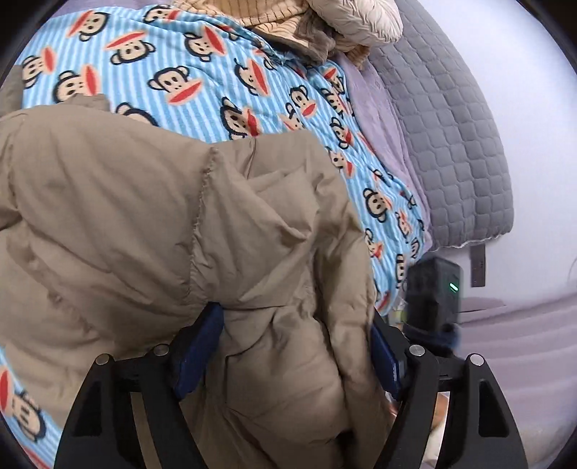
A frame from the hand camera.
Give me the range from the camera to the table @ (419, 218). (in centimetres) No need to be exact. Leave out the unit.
Not in this picture.

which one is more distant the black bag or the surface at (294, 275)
Black bag not found.

Let me know the depth of the grey quilted cover. (in centimetres) No need to be exact. Leave out the unit.
60

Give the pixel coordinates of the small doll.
Not found.

Which object has the greater depth, the surface at (460, 237) or the surface at (406, 356)?
surface at (460, 237)

Locate a lilac sheet and estimate the distance from the camera (centimetres).
(382, 119), 53 centimeters

the depth at the surface at (142, 386)? (in centimetres) No need to be exact. Leave out the unit.
5

